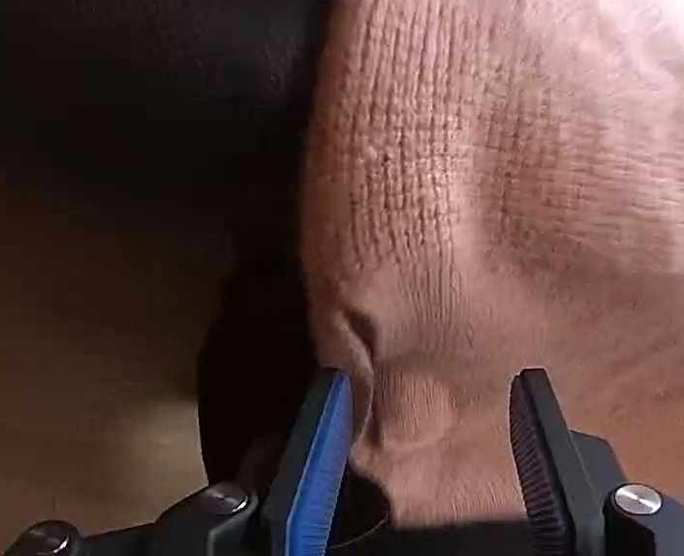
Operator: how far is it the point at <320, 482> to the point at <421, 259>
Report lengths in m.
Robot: 0.047 m
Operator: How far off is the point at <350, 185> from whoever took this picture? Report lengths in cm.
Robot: 11.1 cm
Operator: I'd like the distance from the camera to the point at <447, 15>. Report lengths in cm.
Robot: 11.7 cm
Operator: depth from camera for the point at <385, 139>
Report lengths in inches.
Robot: 4.4 in
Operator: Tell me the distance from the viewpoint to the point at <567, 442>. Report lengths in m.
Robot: 0.088 m
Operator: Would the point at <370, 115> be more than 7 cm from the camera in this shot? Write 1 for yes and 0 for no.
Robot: 1
